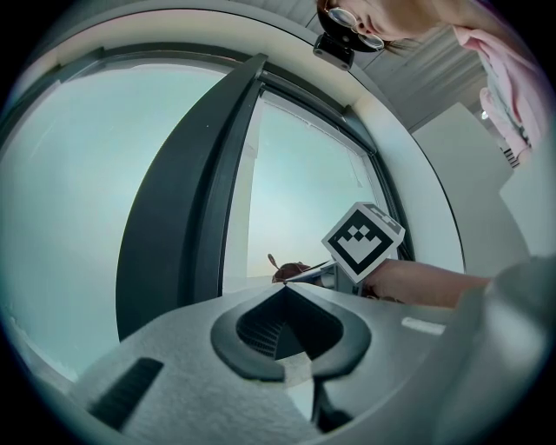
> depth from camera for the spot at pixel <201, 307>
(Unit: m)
approx. 0.065 m
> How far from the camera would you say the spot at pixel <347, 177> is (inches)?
approx. 22.4 in
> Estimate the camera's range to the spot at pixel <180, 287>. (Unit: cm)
approx. 11.1 cm
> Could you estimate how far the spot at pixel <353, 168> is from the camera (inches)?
approx. 25.3 in
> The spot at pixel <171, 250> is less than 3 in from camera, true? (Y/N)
N
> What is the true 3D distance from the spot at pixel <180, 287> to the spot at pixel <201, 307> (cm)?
approx. 7.6 cm
